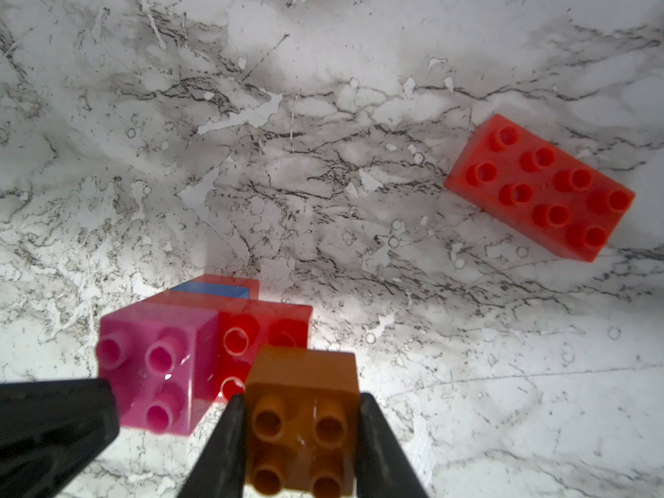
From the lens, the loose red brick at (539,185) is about 0.15 m away.
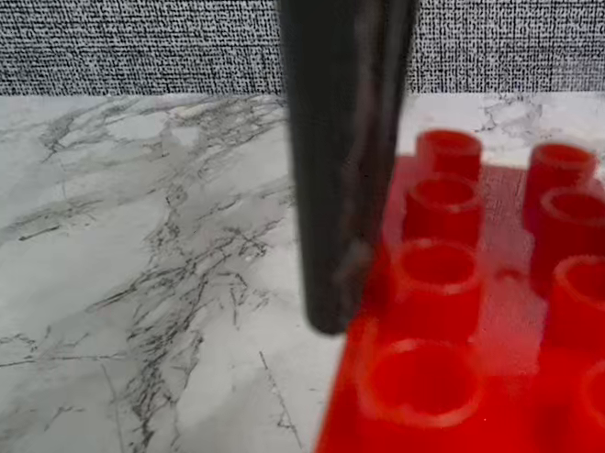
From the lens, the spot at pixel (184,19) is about 0.59 m away.
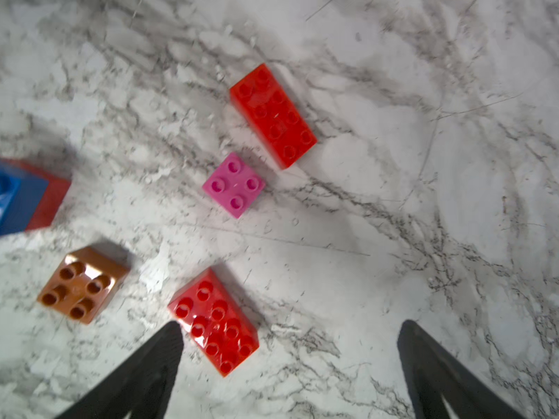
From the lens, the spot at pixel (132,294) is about 0.18 m away.
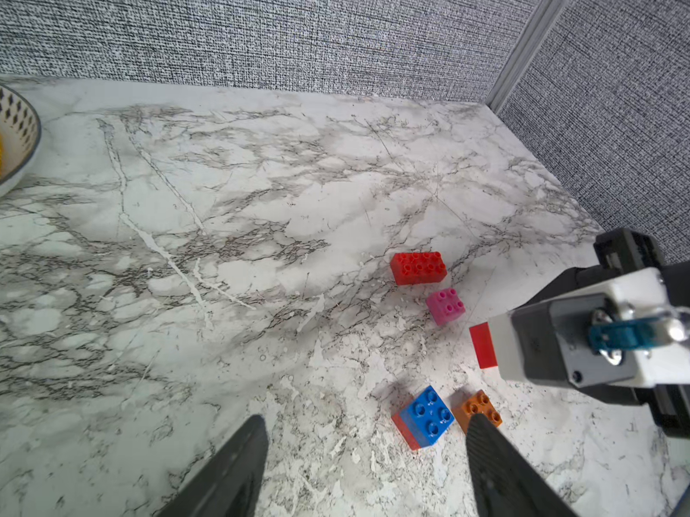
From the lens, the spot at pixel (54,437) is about 0.20 m away.
